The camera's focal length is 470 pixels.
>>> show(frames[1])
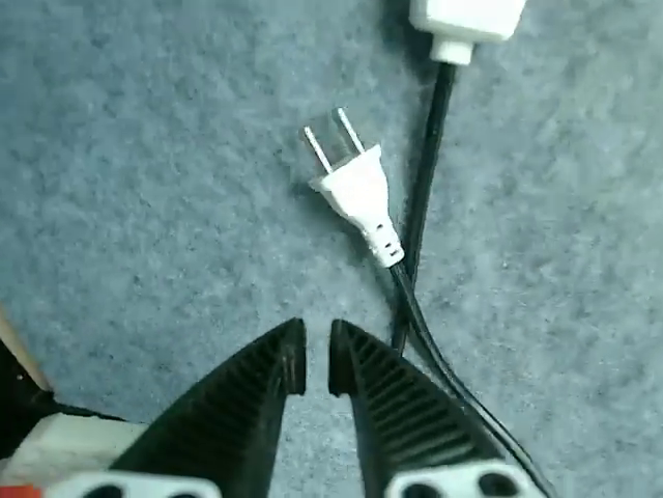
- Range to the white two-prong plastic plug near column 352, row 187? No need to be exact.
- roughly 6 inches
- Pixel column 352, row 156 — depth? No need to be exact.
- roughly 6 inches
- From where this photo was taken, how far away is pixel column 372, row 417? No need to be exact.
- roughly 4 inches
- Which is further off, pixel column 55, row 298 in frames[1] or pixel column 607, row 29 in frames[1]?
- pixel column 55, row 298 in frames[1]
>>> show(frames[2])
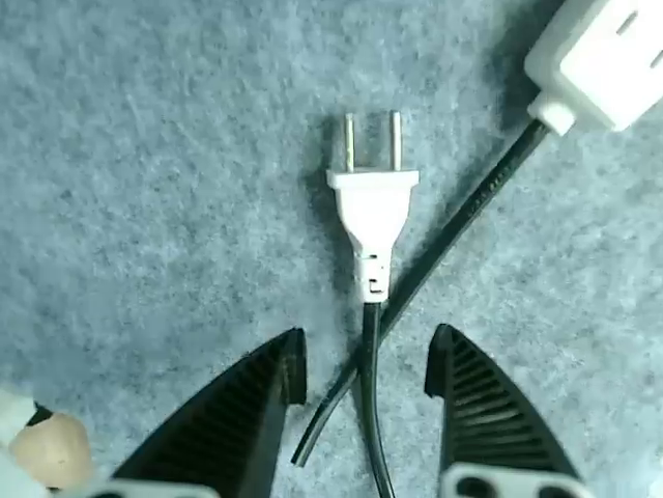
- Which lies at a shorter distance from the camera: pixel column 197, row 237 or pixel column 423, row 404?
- pixel column 197, row 237
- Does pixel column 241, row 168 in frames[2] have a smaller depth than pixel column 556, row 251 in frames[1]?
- yes
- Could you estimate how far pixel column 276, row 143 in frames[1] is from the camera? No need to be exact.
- roughly 6 inches
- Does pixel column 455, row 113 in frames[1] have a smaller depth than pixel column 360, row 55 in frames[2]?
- no
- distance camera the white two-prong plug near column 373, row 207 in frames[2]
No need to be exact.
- roughly 5 inches
